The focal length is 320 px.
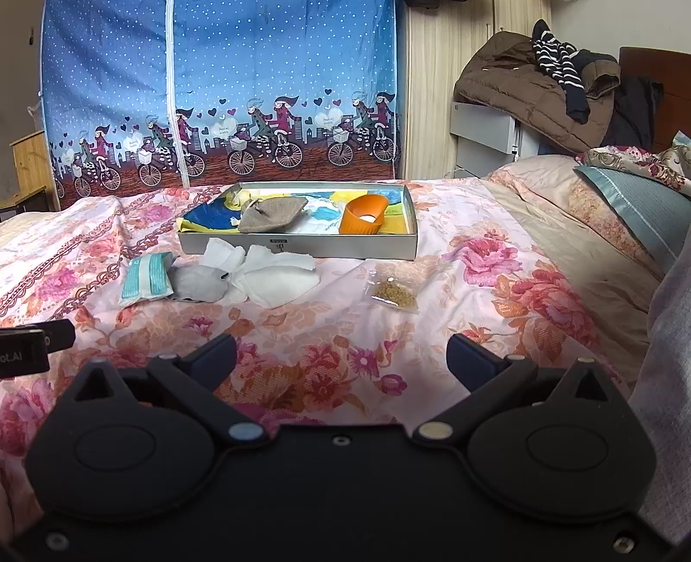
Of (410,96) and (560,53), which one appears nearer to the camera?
(560,53)

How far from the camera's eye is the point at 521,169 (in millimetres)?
747

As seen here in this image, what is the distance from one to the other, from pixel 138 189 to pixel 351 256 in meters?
1.145

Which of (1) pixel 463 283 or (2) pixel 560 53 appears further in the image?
(2) pixel 560 53

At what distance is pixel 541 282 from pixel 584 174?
0.456 m

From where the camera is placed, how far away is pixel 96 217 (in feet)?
2.121

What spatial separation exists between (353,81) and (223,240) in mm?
926

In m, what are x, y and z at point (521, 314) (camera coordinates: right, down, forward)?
(0.201, 0.045, 0.333)

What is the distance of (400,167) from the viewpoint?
1.236m

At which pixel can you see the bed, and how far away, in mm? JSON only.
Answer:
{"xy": [497, 311], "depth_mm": 343}

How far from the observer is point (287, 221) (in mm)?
472

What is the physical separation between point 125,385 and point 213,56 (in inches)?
49.24

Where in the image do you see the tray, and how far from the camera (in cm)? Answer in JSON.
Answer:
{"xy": [302, 251], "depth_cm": 42.4}

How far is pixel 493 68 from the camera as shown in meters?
0.844

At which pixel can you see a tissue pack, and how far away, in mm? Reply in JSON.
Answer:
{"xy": [145, 281], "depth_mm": 349}

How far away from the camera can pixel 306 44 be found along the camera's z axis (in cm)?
93.9

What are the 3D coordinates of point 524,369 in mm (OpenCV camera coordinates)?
(50, 27, 79)

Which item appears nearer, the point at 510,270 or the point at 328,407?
the point at 328,407

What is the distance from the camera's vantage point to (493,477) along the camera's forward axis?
0.043 metres

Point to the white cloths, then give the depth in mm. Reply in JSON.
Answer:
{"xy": [277, 277], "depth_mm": 371}

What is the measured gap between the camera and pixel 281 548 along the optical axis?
0.108 feet
